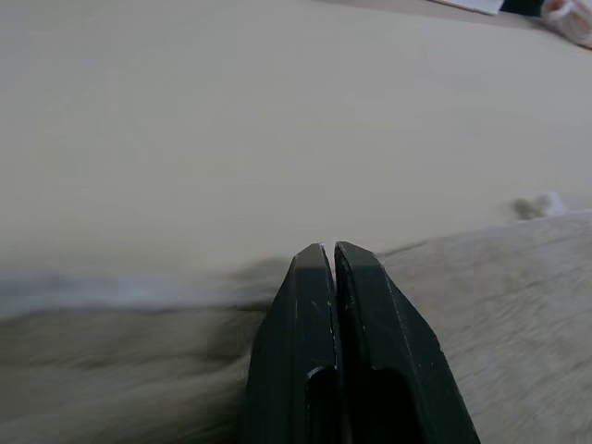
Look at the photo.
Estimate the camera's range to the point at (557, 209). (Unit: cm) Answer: 16.5 cm
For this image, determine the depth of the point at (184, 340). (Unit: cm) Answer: 8.1 cm
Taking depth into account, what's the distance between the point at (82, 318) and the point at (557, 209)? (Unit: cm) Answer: 18.8 cm
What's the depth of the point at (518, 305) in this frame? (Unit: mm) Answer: 107 mm
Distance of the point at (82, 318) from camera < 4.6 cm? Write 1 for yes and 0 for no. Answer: 0
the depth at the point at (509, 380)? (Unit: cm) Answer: 8.9 cm
